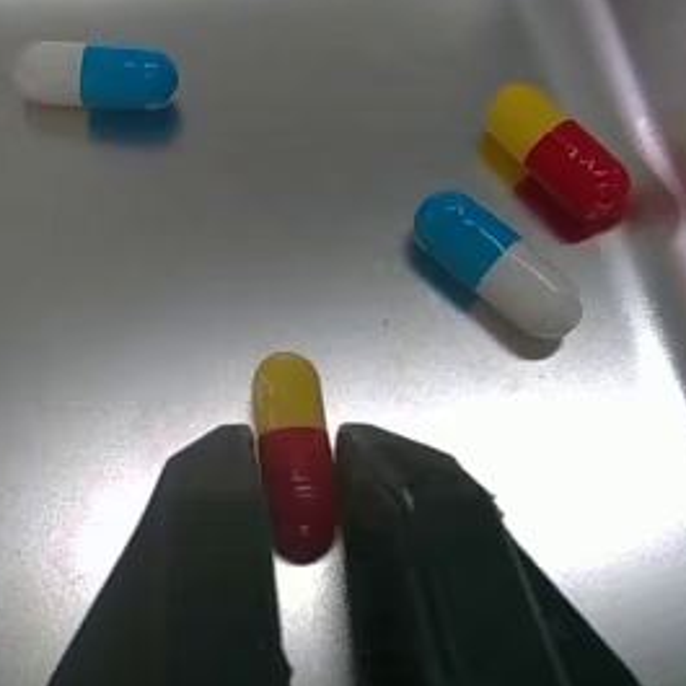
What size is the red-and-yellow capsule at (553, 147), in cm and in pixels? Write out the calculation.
Physical span ≈ 1.9 cm
Opposite edges: (498, 94), (619, 210)
Span in the image = √((619 − 498)² + (210 − 94)²) = 168 px
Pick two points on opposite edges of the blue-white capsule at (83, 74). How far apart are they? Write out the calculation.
Physical span ≈ 1.9 cm
Opposite edges: (13, 70), (176, 81)
Span in the image = √((176 − 13)² + (81 − 70)²) = 163 px
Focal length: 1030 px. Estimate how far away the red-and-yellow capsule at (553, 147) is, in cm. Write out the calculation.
Distance from the camera = focal length × physical span ÷ span in the image = 1030 × 1.9 ÷ 168 = 11.6 cm
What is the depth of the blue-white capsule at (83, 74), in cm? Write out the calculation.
Distance from the camera = focal length × physical span ÷ span in the image = 1030 × 1.9 ÷ 163 = 12.0 cm
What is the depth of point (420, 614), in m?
0.069
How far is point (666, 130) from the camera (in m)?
0.114
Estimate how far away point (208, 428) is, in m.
0.106
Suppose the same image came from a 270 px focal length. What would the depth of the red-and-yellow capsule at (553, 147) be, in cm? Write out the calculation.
Distance from the camera = focal length × physical span ÷ span in the image = 270 × 1.9 ÷ 168 = 3.1 cm
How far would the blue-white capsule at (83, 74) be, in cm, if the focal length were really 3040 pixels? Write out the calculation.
Distance from the camera = focal length × physical span ÷ span in the image = 3040 × 1.9 ÷ 163 = 35.4 cm
